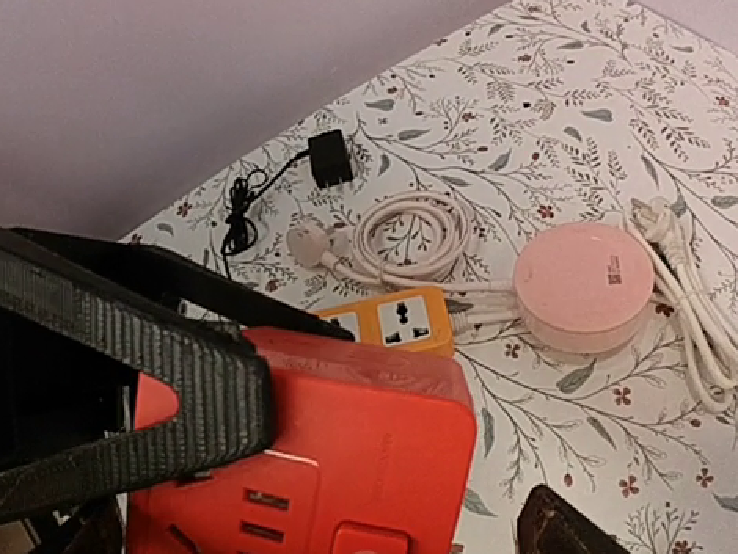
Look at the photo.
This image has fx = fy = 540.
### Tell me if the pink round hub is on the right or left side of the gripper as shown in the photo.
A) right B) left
A

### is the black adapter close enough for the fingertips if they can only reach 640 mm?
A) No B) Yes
B

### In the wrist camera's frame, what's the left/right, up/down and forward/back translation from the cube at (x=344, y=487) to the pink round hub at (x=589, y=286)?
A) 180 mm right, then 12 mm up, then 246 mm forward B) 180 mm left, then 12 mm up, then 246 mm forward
A

